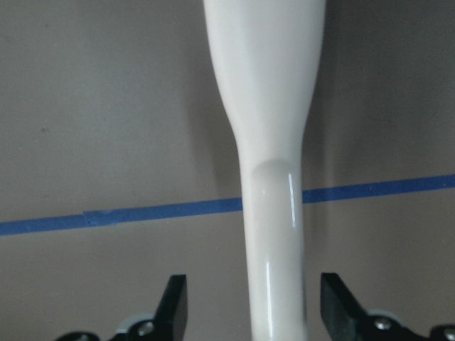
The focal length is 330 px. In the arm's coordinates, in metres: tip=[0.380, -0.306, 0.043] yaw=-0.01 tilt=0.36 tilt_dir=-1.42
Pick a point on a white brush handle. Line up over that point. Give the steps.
White brush handle: at (264, 40)
Where the gripper would land: (253, 291)
Offset right in the image ≈ 0.000 m
Offset up in the image ≈ 0.115 m
Image right, in the arm's axes = (cos(yaw), sin(yaw)) = (cos(-0.01), sin(-0.01)) = (1.000, -0.010)
Image up, in the arm's axes = (-sin(yaw), cos(yaw)) = (0.010, 1.000)
Move = offset right · image right + offset up · image up = 0.000 · (1.000, -0.010) + 0.115 · (0.010, 1.000) = (0.001, 0.115) m
Target = tip + move = (0.380, -0.306) + (0.001, 0.115) = (0.381, -0.191) m
Length of the move = √(0.001² + 0.115²) = 0.115 m
Already lined up (within 0.02 m)? 0.115 ≥ 0.02, so no
